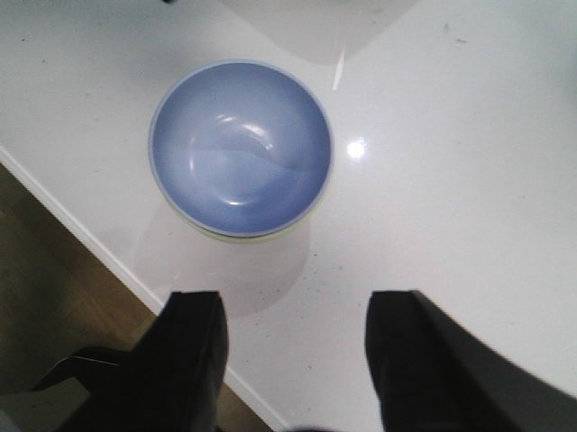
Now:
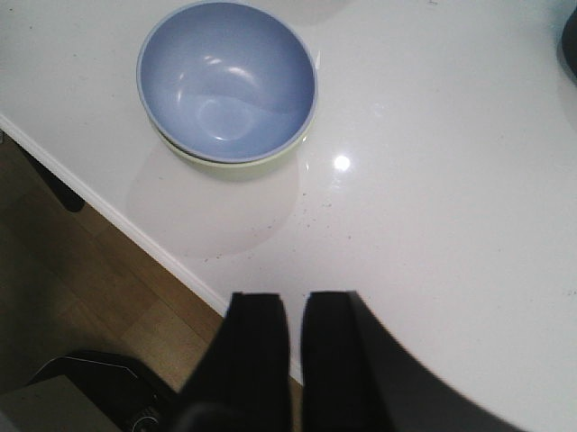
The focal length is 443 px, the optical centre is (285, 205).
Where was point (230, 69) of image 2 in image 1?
[244, 126]
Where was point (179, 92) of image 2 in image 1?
[191, 150]
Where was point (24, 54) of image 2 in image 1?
[36, 93]
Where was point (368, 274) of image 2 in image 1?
hidden
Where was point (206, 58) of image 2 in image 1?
[220, 116]
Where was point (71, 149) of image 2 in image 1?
[82, 200]
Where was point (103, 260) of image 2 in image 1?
hidden
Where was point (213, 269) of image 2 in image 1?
hidden
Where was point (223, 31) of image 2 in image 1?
[237, 89]
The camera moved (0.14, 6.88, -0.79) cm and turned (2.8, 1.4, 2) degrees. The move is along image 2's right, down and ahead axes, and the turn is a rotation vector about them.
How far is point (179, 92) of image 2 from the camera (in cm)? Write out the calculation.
Match in image 1: (191, 150)
Lens distortion: small
Corrected for the turn = (191, 150) rotated by (-2.8, -1.4, -2) degrees = (179, 175)
Parallax in y = 175 − 92 = 83 px
Pixels from centre = 175 − 205 = -30 px
Depth = (focal length × move down − pixels from centre × move ahead) ÷ parallax = (443 × 6.88 − (-30) × (-0.79)) ÷ 83 = (3047.84 − 23.7) ÷ 83 = 3024.14 ÷ 83 = 36.4 cm
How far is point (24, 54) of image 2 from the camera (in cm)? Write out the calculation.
Match in image 1: (36, 93)
Lens distortion: small
Corrected for the turn = (36, 93) rotated by (-2.8, -1.4, -2) degrees = (21, 123)
Parallax in y = 123 − 54 = 69 px
Pixels from centre = 123 − 205 = -82 px
Depth = (focal length × move down − pixels from centre × move ahead) ÷ parallax = (443 × 6.88 − (-82) × (-0.79)) ÷ 69 = (3047.84 − 64.78) ÷ 69 = 2983.06 ÷ 69 = 43.2 cm
